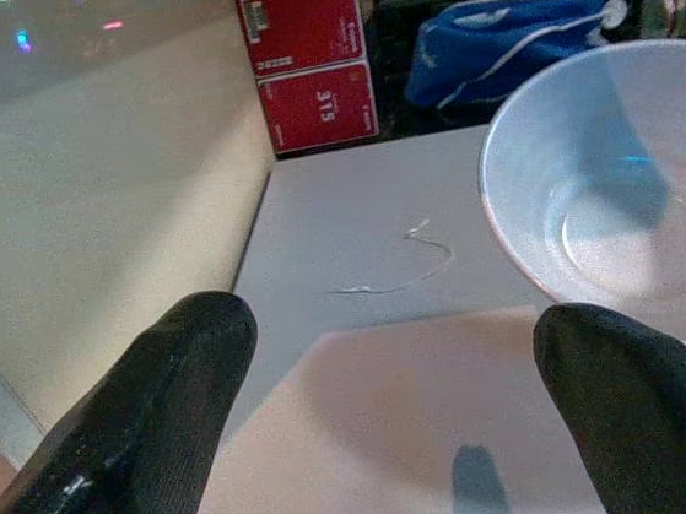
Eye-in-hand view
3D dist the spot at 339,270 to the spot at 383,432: 17.2 centimetres.
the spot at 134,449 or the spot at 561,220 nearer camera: The spot at 134,449.
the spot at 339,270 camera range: 41.8 centimetres.
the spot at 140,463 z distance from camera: 6.1 centimetres.
